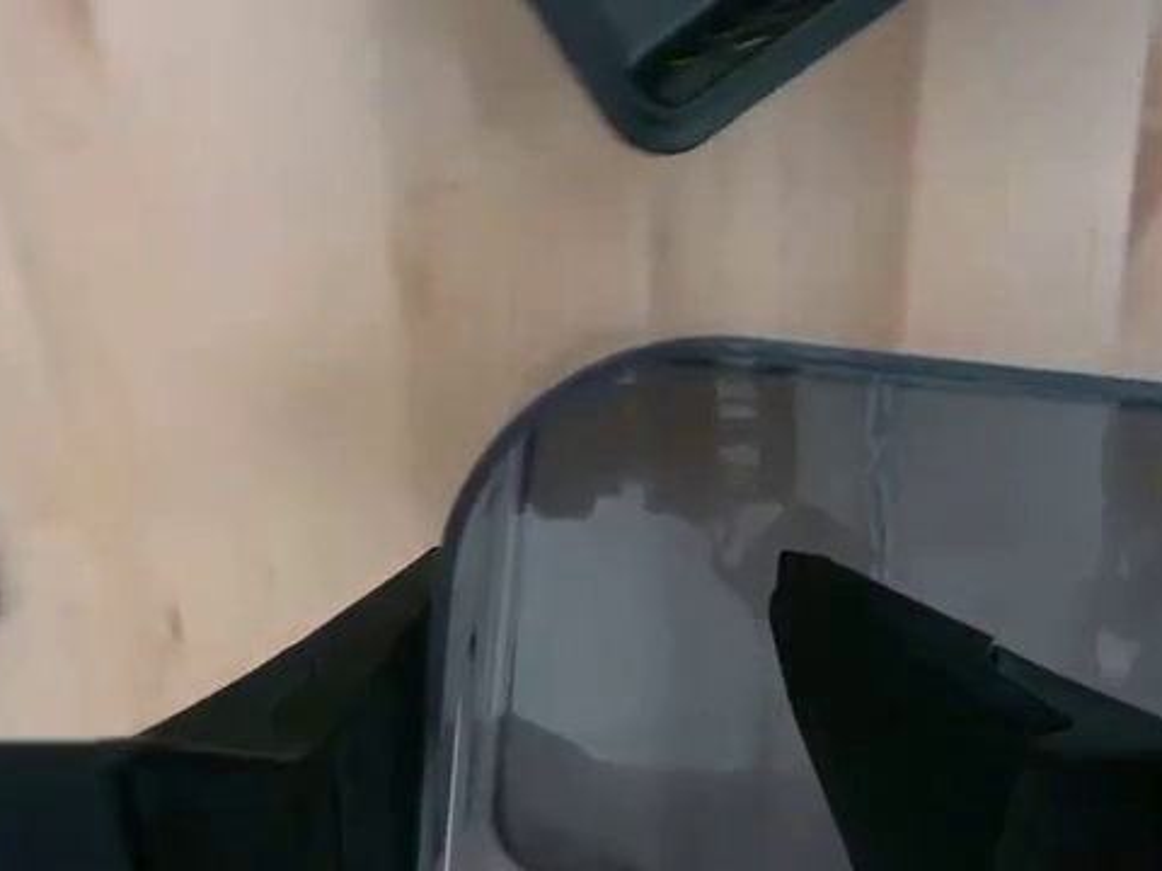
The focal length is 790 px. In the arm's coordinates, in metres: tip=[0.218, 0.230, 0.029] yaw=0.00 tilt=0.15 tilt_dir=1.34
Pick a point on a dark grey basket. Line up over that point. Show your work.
Dark grey basket: at (686, 635)
Going straight down, the gripper lands at: (601, 484)
Offset right in the image ≈ 0.018 m
Offset up in the image ≈ -0.032 m
Image right, in the arm's axes = (cos(yaw), sin(yaw)) = (cos(0.00), sin(0.00)) = (1.000, 0.000)
Image up, in the arm's axes = (-sin(yaw), cos(yaw)) = (0.000, 1.000)
Move = offset right * image right + offset up * image up = 0.018 * (1.000, 0.000) + (-0.032) * (0.000, 1.000) = (0.018, -0.032) m
Target = tip + move = (0.218, 0.230) + (0.018, -0.032) = (0.236, 0.198) m
Distance to move = sqrt(0.018^2 + (-0.032)^2) = 0.037 m
Already lined up (within 0.02 m)? 0.037 >= 0.02, so no
